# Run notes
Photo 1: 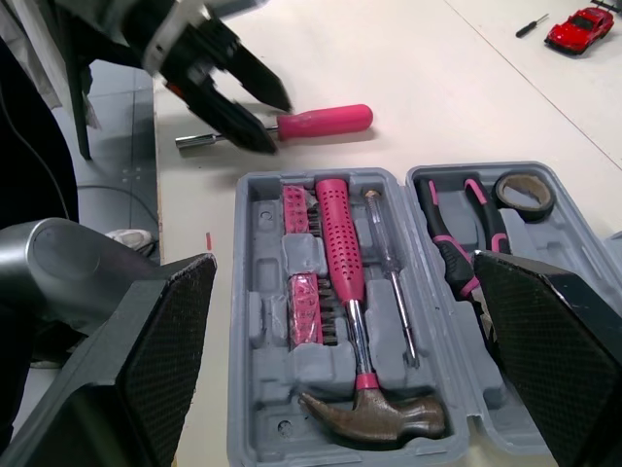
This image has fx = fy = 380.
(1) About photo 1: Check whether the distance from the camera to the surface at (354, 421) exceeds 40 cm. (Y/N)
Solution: N.
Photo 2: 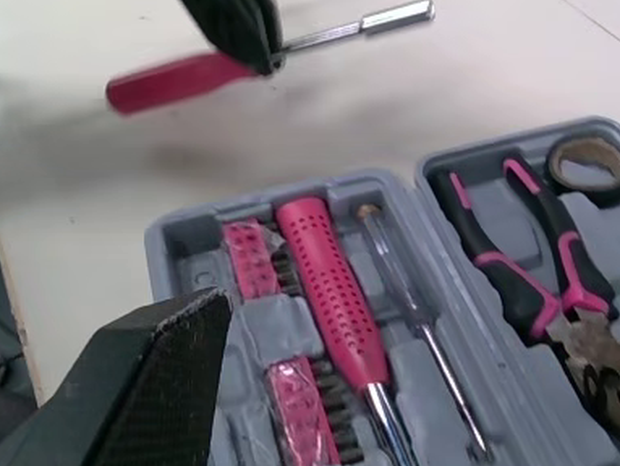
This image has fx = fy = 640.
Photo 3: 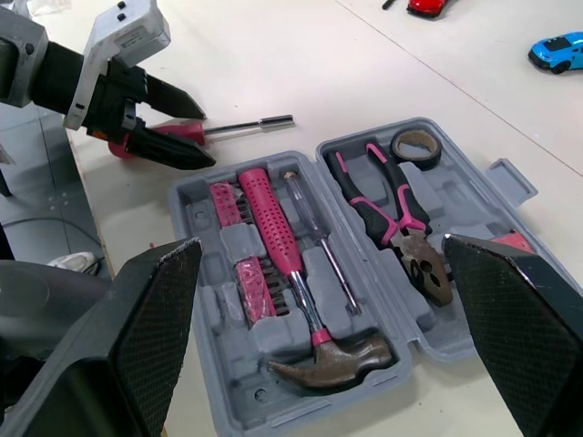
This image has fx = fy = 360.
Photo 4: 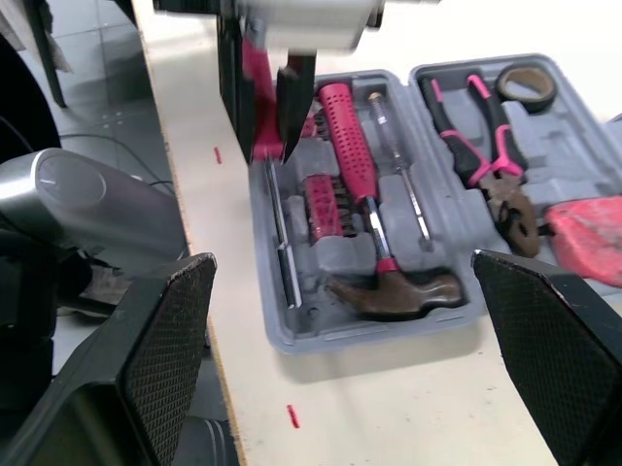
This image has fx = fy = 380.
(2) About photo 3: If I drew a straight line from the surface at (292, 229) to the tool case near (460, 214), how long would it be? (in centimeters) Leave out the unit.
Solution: 12.9
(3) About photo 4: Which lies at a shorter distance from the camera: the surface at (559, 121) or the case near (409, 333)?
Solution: case near (409, 333)
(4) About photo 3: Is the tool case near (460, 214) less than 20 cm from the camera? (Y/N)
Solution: N.
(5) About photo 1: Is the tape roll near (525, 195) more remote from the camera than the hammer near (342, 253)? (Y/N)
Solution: Y.
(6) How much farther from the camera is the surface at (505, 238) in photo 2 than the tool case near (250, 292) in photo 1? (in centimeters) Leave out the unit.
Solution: 4.3
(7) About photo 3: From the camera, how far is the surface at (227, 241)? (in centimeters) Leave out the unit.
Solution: 25.8
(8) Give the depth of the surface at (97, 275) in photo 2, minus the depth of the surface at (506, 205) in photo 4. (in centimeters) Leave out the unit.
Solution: 7.2
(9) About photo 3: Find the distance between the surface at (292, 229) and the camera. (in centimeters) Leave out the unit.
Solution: 27.1
